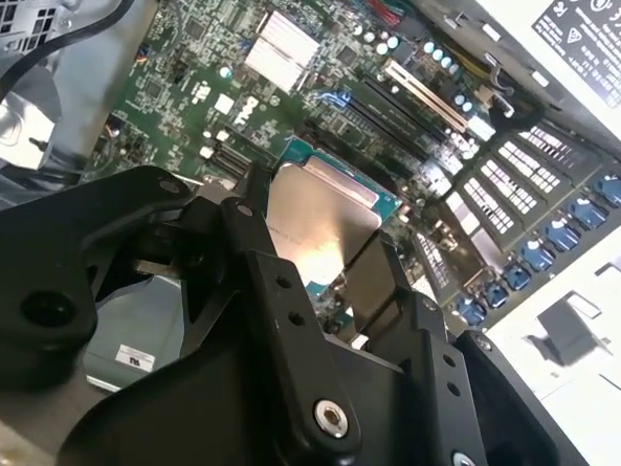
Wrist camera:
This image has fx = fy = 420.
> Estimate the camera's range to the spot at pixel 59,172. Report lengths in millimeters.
approximately 385 millimeters
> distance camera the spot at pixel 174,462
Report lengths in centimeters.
approximately 5.5 centimeters
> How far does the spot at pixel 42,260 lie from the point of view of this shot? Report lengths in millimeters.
approximately 67 millimeters
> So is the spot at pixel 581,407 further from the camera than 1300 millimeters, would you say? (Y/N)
N
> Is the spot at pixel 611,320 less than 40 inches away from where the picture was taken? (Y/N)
Y
